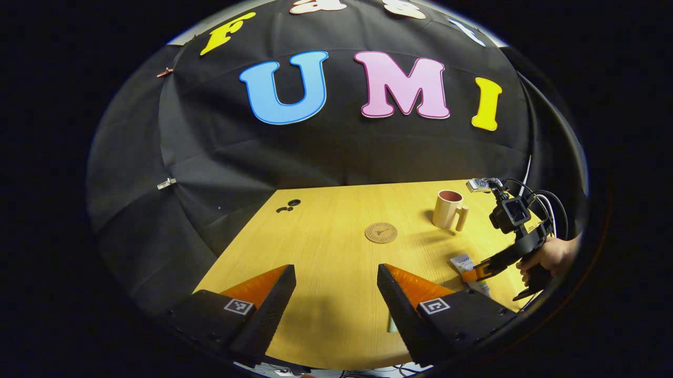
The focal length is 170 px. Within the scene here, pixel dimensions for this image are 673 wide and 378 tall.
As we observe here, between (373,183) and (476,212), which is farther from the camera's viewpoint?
(373,183)

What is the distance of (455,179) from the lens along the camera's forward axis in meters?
0.67

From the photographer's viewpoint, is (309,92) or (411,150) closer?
(309,92)

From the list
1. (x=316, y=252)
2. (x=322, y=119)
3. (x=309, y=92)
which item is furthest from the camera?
(x=322, y=119)

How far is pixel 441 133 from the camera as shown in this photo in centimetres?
54.8

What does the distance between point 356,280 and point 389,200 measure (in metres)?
0.38

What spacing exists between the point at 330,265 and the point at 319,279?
0.05m

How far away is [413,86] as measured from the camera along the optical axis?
1.468ft

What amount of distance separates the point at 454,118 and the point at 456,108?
0.05m

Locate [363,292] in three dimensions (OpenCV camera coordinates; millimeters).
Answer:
(52, 214, 265)

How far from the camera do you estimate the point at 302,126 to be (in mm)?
564

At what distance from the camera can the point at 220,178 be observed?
64.0 cm

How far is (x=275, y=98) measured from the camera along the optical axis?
480mm

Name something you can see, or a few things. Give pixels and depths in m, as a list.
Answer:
- coaster (381, 233): 0.426 m
- tube (464, 261): 0.259 m
- cup (447, 210): 0.372 m

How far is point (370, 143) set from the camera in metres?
0.60

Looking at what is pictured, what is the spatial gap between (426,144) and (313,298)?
2.273 feet

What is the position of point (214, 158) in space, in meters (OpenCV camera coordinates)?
(-0.547, -0.176, 0.600)

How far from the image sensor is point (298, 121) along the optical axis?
540mm
